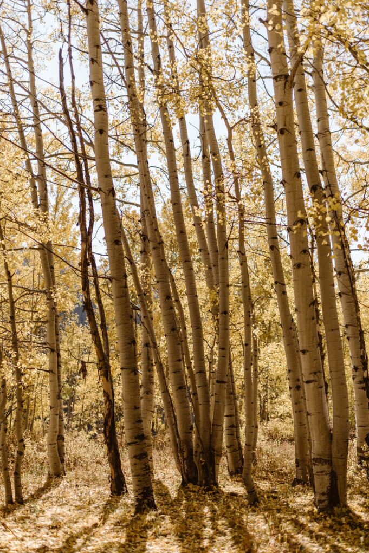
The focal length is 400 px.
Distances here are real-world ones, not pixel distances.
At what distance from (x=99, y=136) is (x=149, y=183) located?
179 cm

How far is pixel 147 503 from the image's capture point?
15.7ft

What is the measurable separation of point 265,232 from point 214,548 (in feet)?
23.0

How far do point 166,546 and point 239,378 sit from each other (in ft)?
41.3

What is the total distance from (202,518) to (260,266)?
26.4 ft

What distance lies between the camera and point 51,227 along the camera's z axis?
777cm

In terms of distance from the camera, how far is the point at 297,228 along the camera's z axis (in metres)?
4.34

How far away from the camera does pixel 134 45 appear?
8723 mm

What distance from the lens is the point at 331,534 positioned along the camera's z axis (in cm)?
374

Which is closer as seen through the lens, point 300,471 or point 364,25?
point 364,25

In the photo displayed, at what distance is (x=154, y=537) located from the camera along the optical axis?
416 cm

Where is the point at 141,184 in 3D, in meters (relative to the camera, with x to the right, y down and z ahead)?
(-0.73, -1.53, 6.69)

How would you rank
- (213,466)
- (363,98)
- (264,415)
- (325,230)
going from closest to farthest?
(363,98), (325,230), (213,466), (264,415)

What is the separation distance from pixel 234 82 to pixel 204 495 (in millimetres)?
6257

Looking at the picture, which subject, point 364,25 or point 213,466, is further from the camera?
point 213,466

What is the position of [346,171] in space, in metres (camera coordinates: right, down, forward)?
(3.66, -2.36, 9.02)

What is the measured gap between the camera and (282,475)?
27.9 feet

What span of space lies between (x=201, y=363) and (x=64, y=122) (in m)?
4.12

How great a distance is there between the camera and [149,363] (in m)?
7.54

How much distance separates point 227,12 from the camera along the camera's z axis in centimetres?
524

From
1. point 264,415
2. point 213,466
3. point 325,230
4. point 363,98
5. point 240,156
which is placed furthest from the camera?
point 264,415

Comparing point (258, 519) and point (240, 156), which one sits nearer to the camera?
point (258, 519)

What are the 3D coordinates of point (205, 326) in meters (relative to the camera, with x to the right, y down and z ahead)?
(0.61, 1.45, 11.61)
